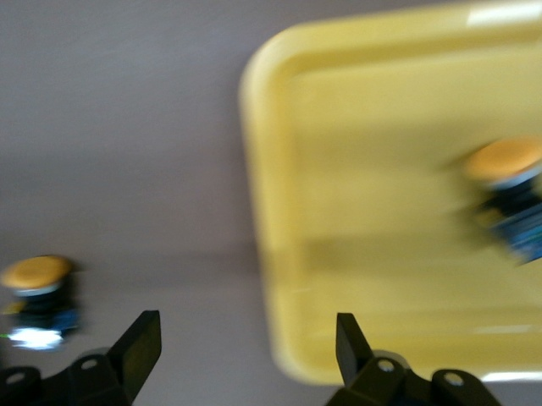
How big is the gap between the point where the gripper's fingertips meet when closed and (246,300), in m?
0.121

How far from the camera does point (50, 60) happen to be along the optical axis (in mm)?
226

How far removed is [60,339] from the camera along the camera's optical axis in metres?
0.284

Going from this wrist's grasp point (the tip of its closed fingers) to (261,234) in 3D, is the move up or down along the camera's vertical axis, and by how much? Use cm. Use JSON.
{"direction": "up", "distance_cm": 3.6}

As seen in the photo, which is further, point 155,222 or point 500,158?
point 155,222

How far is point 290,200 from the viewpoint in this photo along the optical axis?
0.245 metres

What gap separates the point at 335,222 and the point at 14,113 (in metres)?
0.253

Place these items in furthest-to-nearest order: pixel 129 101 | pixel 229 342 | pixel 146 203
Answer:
pixel 229 342, pixel 146 203, pixel 129 101

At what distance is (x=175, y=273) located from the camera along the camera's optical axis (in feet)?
0.912

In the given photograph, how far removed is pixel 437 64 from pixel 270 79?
0.357 ft

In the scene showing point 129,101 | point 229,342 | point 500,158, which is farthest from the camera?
point 229,342

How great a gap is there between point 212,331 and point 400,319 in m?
0.166

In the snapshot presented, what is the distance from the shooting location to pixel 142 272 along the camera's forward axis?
0.280 metres

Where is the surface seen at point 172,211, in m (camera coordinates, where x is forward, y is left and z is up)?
(0.258, 0.079, -0.005)

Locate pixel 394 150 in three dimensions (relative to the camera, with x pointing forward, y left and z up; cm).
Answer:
(22.9, -8.5, 3.8)

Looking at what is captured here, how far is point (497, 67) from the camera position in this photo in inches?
8.14

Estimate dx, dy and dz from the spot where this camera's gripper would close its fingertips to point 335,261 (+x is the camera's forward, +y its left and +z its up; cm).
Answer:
(9.8, -6.1, 1.4)

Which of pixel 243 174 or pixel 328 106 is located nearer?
pixel 328 106

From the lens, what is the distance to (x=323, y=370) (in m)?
0.271

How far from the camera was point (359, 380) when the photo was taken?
10.0 centimetres

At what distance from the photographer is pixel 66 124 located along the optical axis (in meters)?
0.241

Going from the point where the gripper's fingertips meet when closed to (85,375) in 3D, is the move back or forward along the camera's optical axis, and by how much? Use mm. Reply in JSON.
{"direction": "back", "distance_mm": 62}

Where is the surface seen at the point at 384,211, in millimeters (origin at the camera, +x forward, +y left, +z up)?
(245, -84, -5)

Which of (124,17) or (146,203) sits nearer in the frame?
(124,17)

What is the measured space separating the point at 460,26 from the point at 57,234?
32.6 cm

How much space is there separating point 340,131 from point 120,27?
16.3cm

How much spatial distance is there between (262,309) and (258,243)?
64 millimetres
